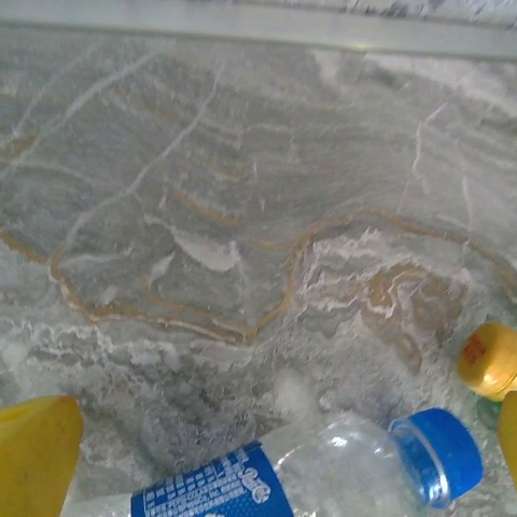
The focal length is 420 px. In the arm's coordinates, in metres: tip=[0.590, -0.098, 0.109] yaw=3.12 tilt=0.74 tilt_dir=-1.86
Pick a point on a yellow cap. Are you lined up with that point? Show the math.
Yellow cap: at (498, 361)
Spot straight below the gripper: (241, 398)
Error right in the picture ≈ 0.096 m
Error up in the picture ≈ 0.014 m
Picture right, in the arm's axes = (cos(yaw), sin(yaw)) = (cos(3.12), sin(3.12)) = (-1.000, 0.022)
Picture up, in the arm's axes = (-sin(yaw), cos(yaw)) = (-0.022, -1.000)
Move = error right * picture right + error up * picture up = 0.096 * (-1.000, 0.022) + 0.014 * (-0.022, -1.000) = (-0.096, -0.012) m
New position = tip + move = (0.590, -0.098) + (-0.096, -0.012) = (0.494, -0.110) m
Length of the move = sqrt((-0.096)^2 + (-0.012)^2) = 0.097 m
Lined up (within 0.02 m)? 0.097 >= 0.02, so no
